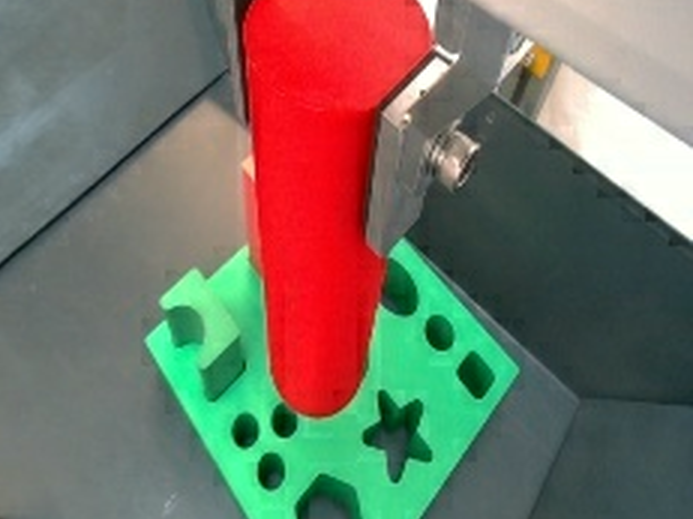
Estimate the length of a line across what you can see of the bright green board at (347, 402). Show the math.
Real span ≈ 23.8 cm
Endpoints: (223, 475), (479, 325)
Apparent span = sqrt((479 - 223)^2 + (475 - 325)^2) = 297 px
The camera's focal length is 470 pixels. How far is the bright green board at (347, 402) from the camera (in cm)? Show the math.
Depth = focal length * real span / apparent span = 470 * 23.8 / 297 = 37.7 cm
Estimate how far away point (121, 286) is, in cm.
47.7
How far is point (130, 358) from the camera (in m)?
0.445
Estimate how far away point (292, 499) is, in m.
0.350
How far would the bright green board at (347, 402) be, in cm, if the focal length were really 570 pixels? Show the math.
Depth = focal length * real span / apparent span = 570 * 23.8 / 297 = 45.7 cm
